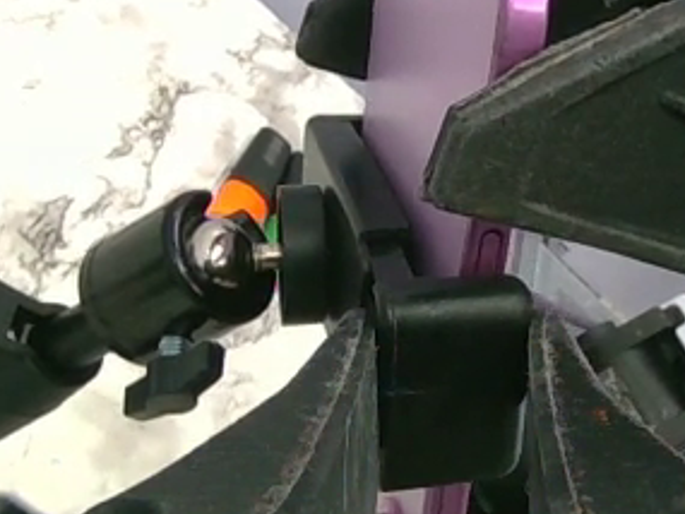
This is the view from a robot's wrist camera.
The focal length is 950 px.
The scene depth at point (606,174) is thirteen centimetres.
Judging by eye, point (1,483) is thirty-six centimetres from the camera.
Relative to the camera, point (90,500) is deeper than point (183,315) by nineteen centimetres.
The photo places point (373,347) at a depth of thirteen centimetres.
